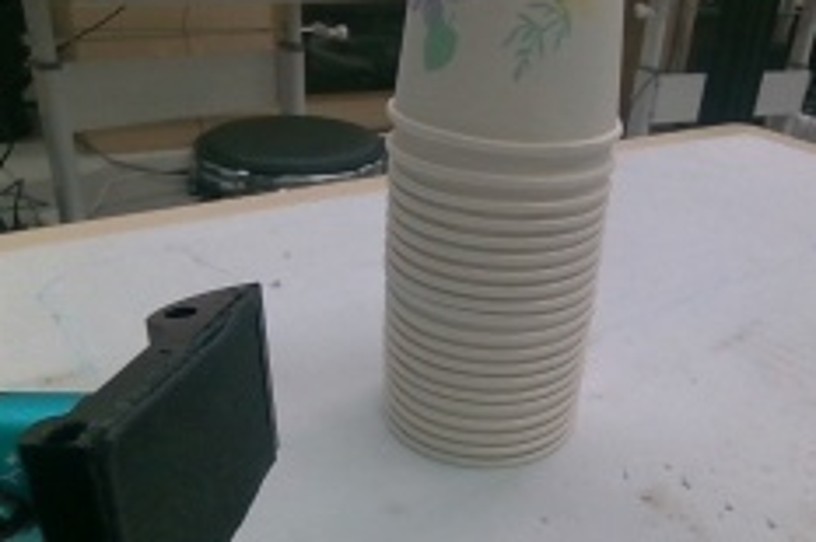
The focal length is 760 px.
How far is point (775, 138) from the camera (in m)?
0.739
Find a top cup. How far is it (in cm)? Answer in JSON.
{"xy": [513, 43], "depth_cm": 19.8}
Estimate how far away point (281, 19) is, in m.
1.872
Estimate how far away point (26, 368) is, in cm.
28.4
